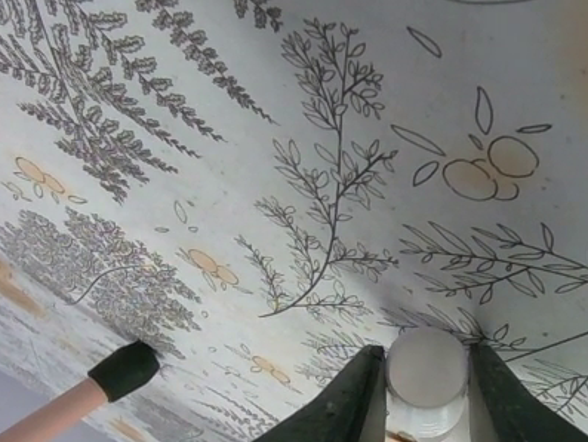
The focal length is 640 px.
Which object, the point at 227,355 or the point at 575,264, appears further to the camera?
the point at 227,355

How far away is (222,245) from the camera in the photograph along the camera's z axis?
176 mm

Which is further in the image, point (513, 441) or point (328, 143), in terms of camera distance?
point (328, 143)

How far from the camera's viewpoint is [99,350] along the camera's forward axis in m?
0.370

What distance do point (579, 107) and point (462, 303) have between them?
0.061 meters

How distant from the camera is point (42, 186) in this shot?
21.6cm

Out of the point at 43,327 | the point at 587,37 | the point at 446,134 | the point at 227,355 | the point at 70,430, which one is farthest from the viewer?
the point at 70,430

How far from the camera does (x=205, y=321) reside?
233 millimetres

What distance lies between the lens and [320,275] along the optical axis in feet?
0.520

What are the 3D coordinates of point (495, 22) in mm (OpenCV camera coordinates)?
(25, -25, 80)

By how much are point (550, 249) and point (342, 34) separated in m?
0.049

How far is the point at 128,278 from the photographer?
0.243 metres

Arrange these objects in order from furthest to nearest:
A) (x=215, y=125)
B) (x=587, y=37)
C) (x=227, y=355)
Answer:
1. (x=227, y=355)
2. (x=215, y=125)
3. (x=587, y=37)

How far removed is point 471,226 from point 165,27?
0.063 meters

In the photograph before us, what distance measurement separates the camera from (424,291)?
0.137 metres

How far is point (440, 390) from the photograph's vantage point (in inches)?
5.62

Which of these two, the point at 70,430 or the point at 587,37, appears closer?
the point at 587,37

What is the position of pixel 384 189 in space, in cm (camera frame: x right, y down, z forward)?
(1.7, -0.6, 11.9)

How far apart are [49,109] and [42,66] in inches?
0.66

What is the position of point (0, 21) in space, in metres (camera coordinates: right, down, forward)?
(-0.059, -0.041, 0.152)

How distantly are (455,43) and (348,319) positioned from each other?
0.097 meters

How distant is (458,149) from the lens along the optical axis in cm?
10.0
